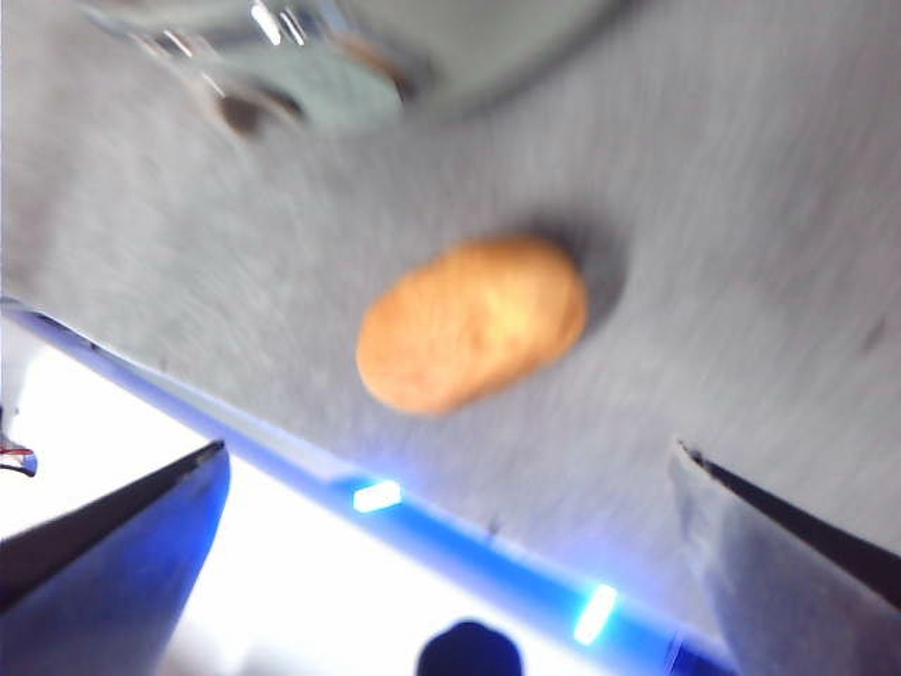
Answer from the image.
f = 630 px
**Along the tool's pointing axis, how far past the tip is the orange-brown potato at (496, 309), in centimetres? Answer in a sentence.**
The fingertips would draw level with the orange-brown potato at (496, 309) after a forward move of 11.0 cm.

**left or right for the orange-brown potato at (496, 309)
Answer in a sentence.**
In this image, the orange-brown potato at (496, 309) sits on the gripper's right.

